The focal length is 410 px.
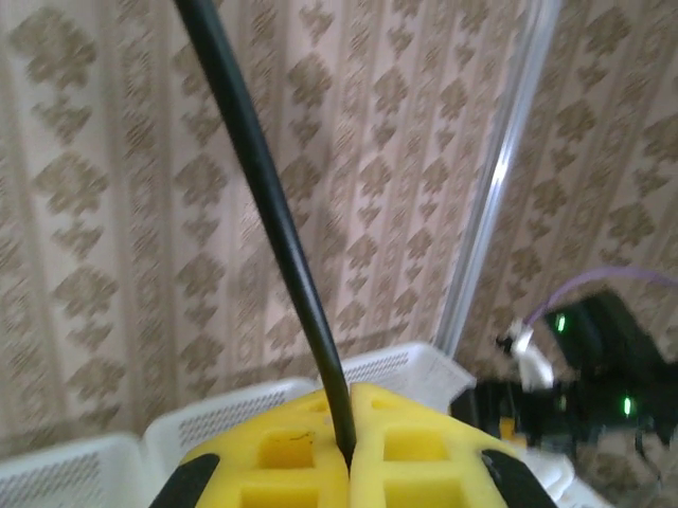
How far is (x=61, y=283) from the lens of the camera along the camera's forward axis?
1.576ft

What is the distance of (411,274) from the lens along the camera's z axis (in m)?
0.839

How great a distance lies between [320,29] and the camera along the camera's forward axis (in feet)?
1.724

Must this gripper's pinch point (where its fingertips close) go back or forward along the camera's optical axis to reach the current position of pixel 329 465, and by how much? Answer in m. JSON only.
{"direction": "back", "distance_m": 0.030}

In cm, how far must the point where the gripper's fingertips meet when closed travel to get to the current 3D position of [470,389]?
39.2

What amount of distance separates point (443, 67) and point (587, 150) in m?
0.281

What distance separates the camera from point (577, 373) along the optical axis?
1.279ft

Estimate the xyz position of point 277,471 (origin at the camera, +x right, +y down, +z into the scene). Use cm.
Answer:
(-1.0, 3.2, 6.0)

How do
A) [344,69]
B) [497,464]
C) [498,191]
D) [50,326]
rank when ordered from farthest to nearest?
[498,191]
[344,69]
[50,326]
[497,464]

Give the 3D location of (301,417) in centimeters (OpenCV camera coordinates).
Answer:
(-0.8, 3.0, 7.5)

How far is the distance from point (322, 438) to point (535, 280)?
0.813m

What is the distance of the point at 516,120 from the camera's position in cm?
76.4

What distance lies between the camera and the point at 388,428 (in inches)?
2.83

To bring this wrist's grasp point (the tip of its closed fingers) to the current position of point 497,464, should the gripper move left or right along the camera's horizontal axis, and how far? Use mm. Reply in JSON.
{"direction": "right", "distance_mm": 21}

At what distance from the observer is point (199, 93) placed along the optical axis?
0.478 metres

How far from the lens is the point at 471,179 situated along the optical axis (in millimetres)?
818

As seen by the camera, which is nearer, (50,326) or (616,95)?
(50,326)

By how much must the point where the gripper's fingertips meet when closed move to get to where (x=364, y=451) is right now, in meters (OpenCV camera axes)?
(0.002, -0.003, -0.028)

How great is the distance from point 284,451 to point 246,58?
0.508 meters

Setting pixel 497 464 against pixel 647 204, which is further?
pixel 647 204

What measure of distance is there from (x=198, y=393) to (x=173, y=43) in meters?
0.502

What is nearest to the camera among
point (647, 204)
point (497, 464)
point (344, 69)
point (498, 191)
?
point (497, 464)

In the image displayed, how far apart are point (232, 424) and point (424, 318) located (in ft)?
1.562

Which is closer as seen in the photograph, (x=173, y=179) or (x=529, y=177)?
(x=173, y=179)

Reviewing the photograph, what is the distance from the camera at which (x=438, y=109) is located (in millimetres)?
694

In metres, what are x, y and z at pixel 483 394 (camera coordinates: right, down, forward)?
(0.150, 0.148, 0.437)

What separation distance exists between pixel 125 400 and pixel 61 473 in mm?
109
